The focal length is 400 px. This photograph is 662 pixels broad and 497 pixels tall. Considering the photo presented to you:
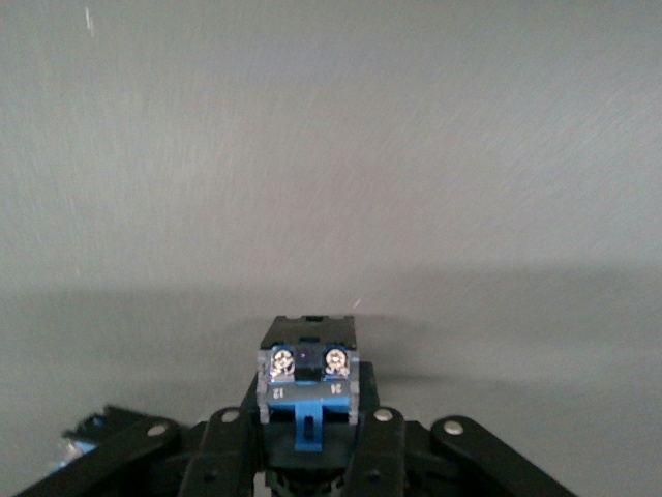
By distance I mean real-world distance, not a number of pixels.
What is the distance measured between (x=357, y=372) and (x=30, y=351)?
6.34 inches

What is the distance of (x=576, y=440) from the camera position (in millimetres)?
174

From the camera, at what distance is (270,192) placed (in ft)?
0.570

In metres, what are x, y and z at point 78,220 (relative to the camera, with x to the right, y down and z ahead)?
(-0.115, -0.013, 0.178)

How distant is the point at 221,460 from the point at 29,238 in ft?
0.503

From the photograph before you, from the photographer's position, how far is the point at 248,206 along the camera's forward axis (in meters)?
0.175

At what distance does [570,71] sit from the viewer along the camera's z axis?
0.164 m

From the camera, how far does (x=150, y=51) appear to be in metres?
0.172

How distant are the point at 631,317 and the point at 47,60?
278 mm

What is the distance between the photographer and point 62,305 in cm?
18.1

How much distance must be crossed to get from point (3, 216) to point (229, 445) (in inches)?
6.35

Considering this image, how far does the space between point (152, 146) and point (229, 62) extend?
0.049 metres

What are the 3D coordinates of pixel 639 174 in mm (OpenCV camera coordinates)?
(128, -32, 166)

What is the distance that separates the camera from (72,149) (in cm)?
17.7

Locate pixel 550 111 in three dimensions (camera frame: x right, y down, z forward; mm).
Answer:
(91, -58, 166)

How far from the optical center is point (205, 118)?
0.567 feet

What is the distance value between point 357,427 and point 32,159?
18.0cm

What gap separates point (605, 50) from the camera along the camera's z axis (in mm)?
163
